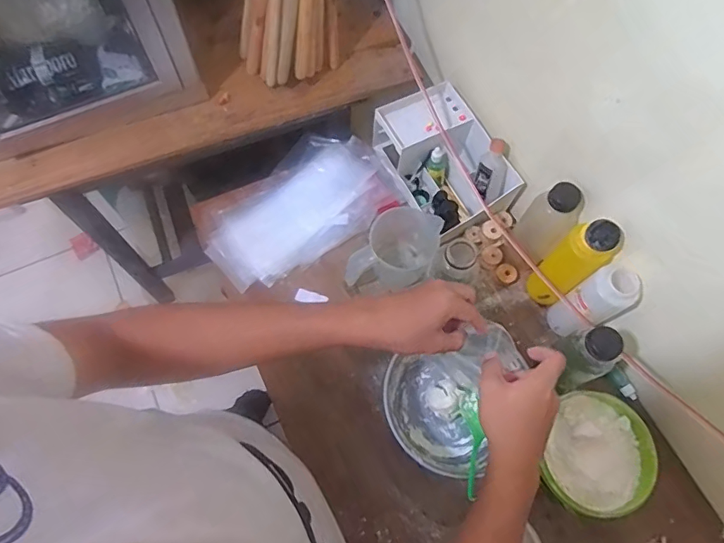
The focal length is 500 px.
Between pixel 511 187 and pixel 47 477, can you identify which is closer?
pixel 47 477

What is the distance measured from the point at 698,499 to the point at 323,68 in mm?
867

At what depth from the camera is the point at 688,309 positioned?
23.99 inches

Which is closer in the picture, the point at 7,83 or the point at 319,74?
the point at 7,83

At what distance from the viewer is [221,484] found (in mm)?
396

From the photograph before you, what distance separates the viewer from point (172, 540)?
30.3 cm

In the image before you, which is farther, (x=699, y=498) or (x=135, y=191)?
(x=135, y=191)

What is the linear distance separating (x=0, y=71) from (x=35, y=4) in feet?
0.356

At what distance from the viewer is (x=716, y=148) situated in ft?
1.654

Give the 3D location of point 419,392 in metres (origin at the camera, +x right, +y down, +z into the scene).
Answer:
(0.085, 0.179, 0.741)

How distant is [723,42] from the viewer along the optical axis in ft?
1.502

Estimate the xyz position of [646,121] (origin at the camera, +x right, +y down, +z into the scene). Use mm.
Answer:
(322, -170, 564)

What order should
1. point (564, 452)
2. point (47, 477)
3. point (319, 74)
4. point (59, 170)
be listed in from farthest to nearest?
point (319, 74), point (59, 170), point (564, 452), point (47, 477)

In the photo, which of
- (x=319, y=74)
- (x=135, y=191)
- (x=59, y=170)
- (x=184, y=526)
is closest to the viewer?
(x=184, y=526)

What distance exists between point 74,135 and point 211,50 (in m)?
0.285

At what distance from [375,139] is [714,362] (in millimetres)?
605

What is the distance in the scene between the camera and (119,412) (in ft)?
1.319

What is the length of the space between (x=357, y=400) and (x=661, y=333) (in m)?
0.429

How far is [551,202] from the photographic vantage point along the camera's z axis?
675 mm

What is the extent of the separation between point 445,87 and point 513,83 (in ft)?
0.435

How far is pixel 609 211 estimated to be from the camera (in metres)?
0.652

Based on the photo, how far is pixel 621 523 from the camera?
27.33 inches

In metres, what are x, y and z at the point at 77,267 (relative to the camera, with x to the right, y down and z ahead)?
(-0.912, -0.013, 1.596)
